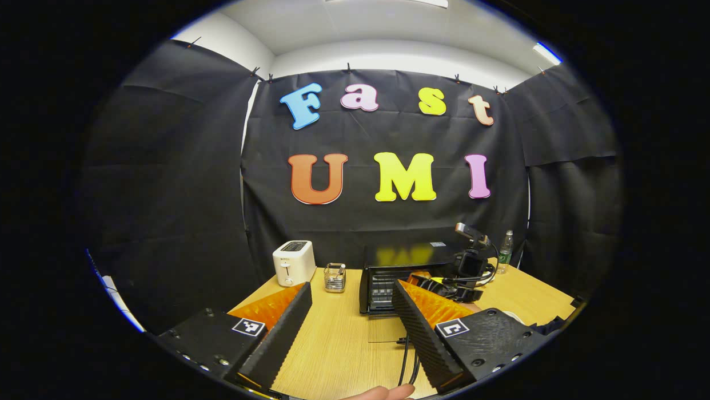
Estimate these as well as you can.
**How much further from the lens than the spot at 377,304 is the white toaster seen at 294,262?
a) 19.8 cm b) 13.2 cm**
b

**How far are the spot at 344,232 and the white toaster seen at 294,262 from each other?
a) 36.2 cm b) 7.5 cm c) 16.5 cm**
a

**the camera and the oven seen at 404,256 more than 100 cm apart?
a) Yes b) No**
b

**the bottle seen at 505,258 or the spot at 361,305 nearer to camera
a) the spot at 361,305 b) the bottle seen at 505,258**
a

**I want to know how far the spot at 344,232 is from the camera.
a) 360.5 cm b) 177.4 cm c) 87.3 cm d) 732.8 cm**
c

**Give the 3D distance separating the spot at 422,292 and the spot at 340,328.
a) 39.1 cm b) 76.0 cm**
a

**How far does the camera sit from the spot at 444,324?
a) 6.2 cm b) 10.2 cm**
a

